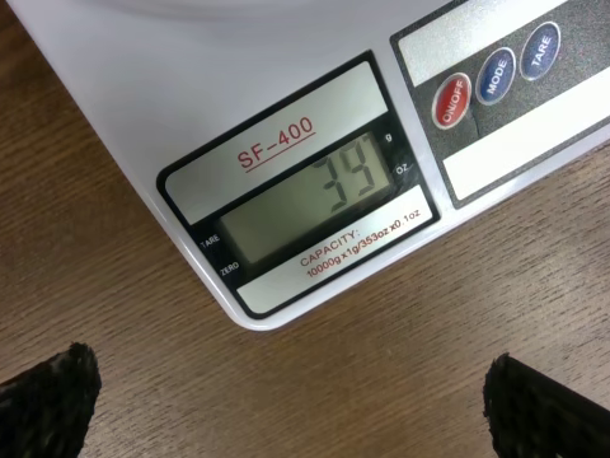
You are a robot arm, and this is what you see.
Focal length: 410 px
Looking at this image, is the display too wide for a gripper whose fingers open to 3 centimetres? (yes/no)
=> no
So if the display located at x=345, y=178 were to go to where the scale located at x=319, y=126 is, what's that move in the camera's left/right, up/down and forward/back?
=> left by 0.8 centimetres, up by 1.4 centimetres, back by 0.7 centimetres
